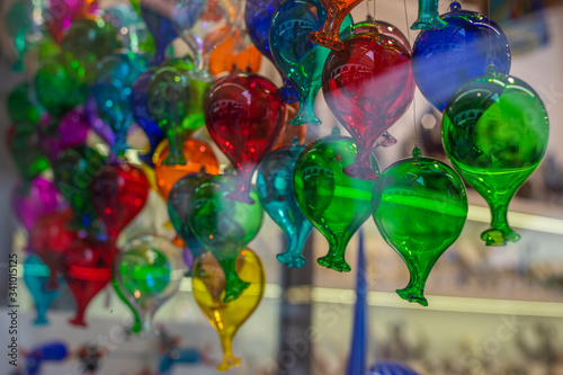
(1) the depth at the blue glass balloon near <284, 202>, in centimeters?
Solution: ~94.2 cm
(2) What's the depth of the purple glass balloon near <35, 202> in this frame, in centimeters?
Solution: ~139.5 cm
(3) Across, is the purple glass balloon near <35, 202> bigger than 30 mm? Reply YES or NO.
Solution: YES
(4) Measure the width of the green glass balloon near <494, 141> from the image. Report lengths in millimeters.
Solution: ~82 mm
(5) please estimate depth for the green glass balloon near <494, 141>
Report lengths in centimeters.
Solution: ~77.8 cm
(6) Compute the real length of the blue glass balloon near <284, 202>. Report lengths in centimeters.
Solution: ~11.7 cm
